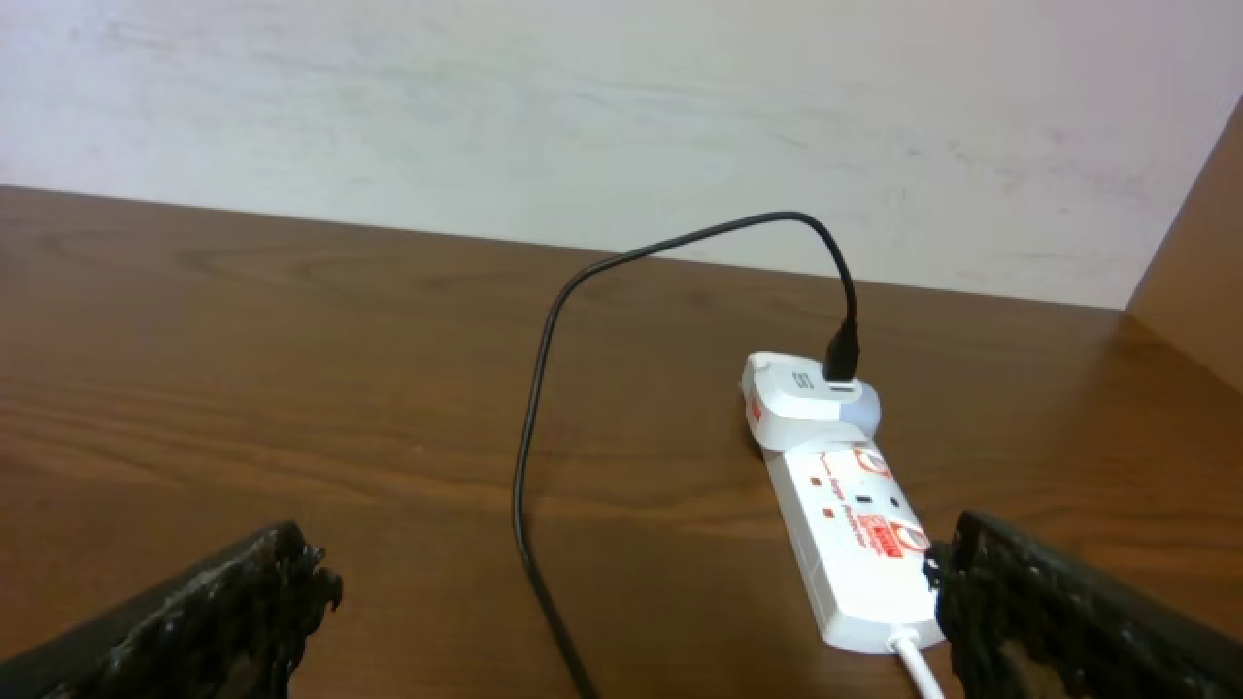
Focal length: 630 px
Prompt: To grasp the white adapter at (812,418), what opening width is needed? Tell me briefly.
Response: Roughly 62 millimetres.

Prompt: how long is the thing, the white adapter at (812,418)
Tell me briefly.
Response: Best guess, 156 millimetres.

